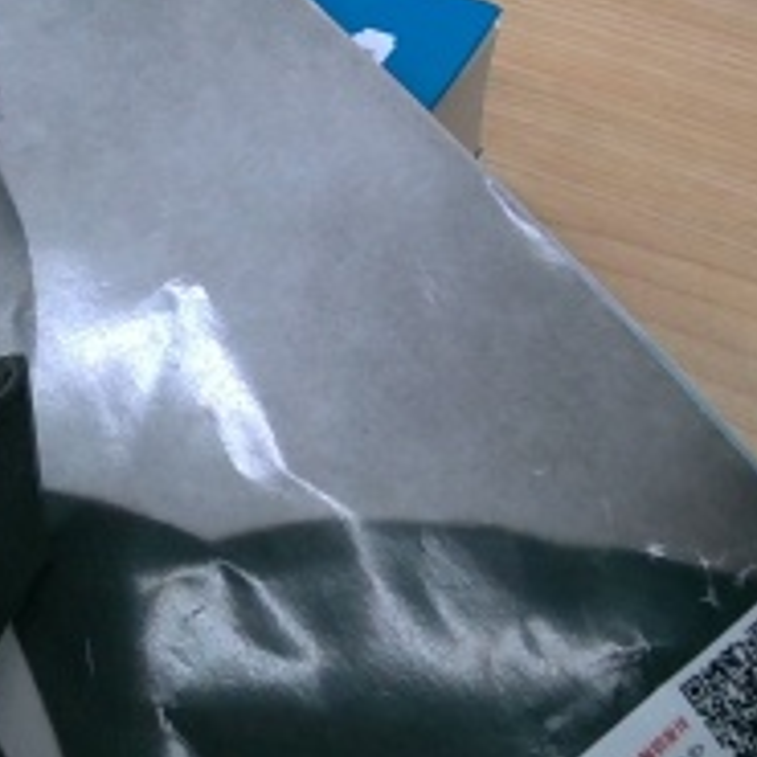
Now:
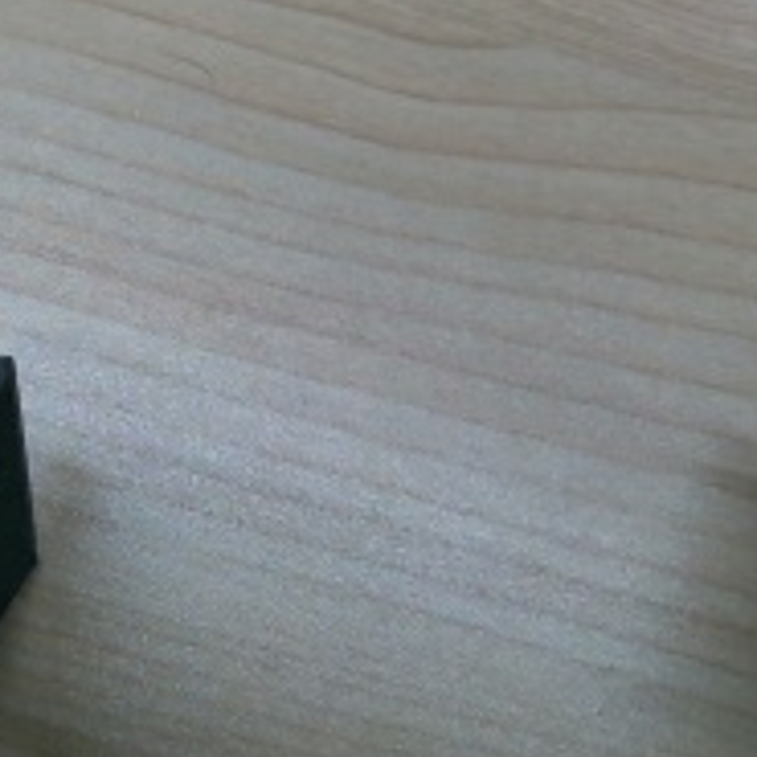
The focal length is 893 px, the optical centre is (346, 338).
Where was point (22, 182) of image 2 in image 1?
out of view
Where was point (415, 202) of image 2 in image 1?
out of view
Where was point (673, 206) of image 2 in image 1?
out of view
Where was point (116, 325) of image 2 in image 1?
out of view
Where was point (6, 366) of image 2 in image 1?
on the gripper
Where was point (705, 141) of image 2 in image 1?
out of view
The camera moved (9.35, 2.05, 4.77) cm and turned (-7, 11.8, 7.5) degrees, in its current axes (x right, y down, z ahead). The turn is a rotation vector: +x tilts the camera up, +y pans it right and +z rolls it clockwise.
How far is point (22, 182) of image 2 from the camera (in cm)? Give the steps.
Same point in image 1: out of view, so can't triangulate
Estimated depth ≈ 11.6 cm
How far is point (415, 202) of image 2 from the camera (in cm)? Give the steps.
Same point in image 1: out of view, so can't triangulate
Estimated depth ≈ 11.7 cm
